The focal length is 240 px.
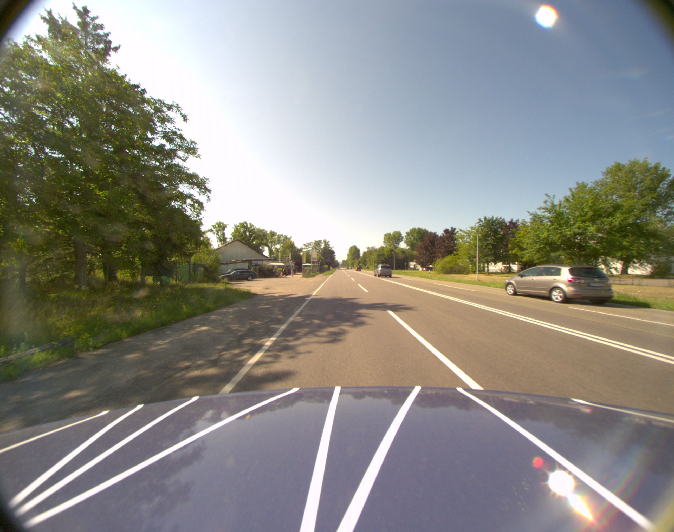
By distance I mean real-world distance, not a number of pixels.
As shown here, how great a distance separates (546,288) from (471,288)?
6.99 metres

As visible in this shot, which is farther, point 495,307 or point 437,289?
point 437,289

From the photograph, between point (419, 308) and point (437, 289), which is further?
point (437, 289)

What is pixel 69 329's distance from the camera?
19.1 ft

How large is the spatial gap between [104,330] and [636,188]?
5695 cm

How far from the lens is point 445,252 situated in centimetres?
5124

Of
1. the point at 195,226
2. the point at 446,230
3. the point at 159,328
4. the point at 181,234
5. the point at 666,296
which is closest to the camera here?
the point at 159,328

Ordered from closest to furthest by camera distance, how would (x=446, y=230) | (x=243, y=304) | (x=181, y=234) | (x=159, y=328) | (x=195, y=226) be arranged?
1. (x=159, y=328)
2. (x=243, y=304)
3. (x=195, y=226)
4. (x=181, y=234)
5. (x=446, y=230)

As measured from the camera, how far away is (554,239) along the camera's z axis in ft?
60.4

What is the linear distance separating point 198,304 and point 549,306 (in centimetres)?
1396

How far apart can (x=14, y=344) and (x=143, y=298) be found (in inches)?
299

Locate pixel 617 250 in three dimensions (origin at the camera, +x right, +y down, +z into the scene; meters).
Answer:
(21.13, -1.41, 17.93)

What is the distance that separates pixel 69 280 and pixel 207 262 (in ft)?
42.0

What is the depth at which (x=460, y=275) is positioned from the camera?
32959 mm

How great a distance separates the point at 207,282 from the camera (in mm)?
22447

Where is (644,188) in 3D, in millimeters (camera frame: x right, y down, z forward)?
(41718, -10886, 32269)

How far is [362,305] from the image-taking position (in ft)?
32.3

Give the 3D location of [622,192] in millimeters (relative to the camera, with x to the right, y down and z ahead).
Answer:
(41392, -11132, 34527)

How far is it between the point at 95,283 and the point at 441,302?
18.0 m

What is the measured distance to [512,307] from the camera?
8.63 m

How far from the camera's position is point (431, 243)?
59.6 meters

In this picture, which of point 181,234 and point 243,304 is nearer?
point 243,304

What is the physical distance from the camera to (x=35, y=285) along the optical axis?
1157cm
